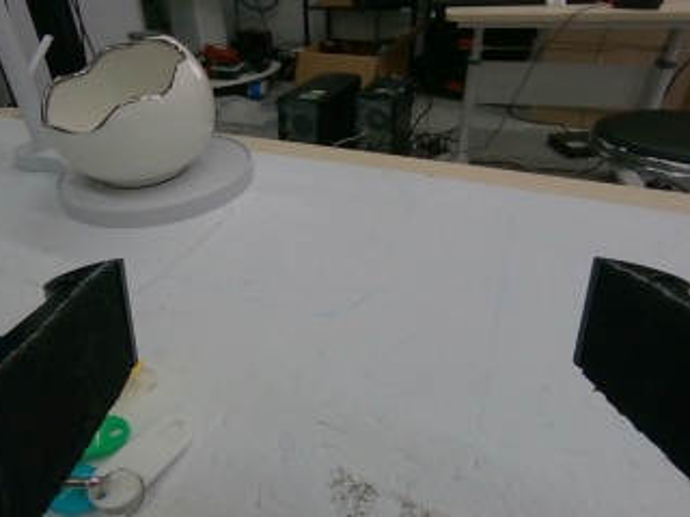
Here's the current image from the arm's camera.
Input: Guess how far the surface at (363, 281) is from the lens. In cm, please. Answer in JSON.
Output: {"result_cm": 29}
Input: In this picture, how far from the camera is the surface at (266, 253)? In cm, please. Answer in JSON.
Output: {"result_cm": 31}
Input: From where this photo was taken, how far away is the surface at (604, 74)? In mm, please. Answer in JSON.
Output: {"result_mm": 1719}
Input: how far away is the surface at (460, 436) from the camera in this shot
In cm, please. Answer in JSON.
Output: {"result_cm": 20}
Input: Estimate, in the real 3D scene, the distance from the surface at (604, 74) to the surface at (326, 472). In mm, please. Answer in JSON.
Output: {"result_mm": 1929}
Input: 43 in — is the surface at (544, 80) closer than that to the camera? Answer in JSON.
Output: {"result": false}
